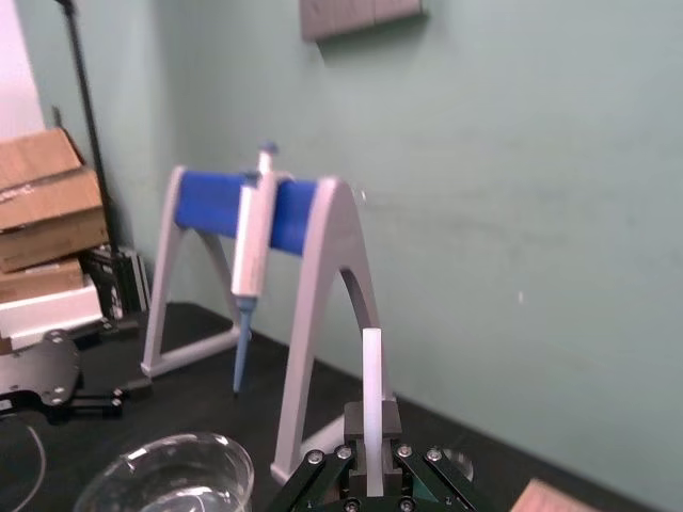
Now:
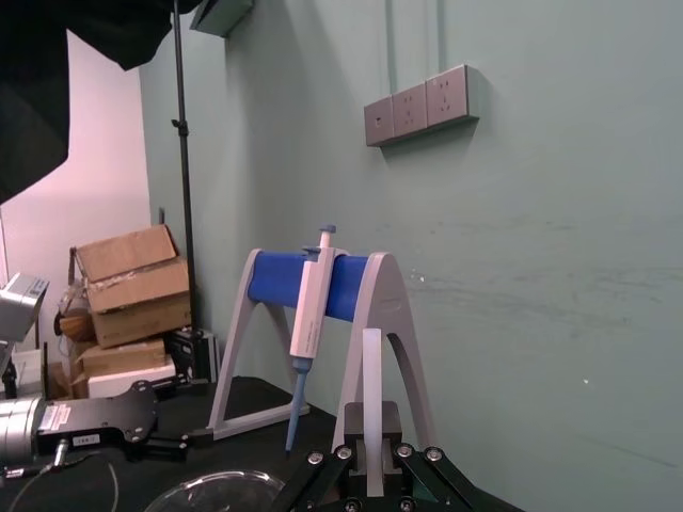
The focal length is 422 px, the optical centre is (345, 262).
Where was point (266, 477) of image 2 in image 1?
[223, 440]
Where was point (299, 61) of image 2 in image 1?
out of view
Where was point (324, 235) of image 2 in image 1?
[265, 156]
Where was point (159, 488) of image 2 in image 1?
[95, 435]
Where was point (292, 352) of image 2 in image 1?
[235, 290]
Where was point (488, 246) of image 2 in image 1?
[434, 162]
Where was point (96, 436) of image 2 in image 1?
[6, 402]
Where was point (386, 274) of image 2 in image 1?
[339, 205]
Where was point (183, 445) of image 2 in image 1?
[116, 401]
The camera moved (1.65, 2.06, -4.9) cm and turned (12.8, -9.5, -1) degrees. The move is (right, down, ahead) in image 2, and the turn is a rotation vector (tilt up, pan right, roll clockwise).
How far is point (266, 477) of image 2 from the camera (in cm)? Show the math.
In image 1: (223, 440)
Lens distortion: small
Corrected for the turn = (223, 440) rotated by (-12.8, 9.5, 1) degrees = (281, 554)
Shift in y = 554 − 477 = 77 px
Pixels from centre = 554 − 262 = 292 px
Depth = (focal length × move down − pixels from centre × move ahead) / shift = (422 × 2.06 − 292 × (-4.9)) / 77 = (869.32 − (-1430.8)) / 77 = 2300.12 / 77 = 29.9 cm
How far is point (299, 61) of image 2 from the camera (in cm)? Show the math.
In image 1: out of view, so can't triangulate
Depth ≈ 113.7 cm
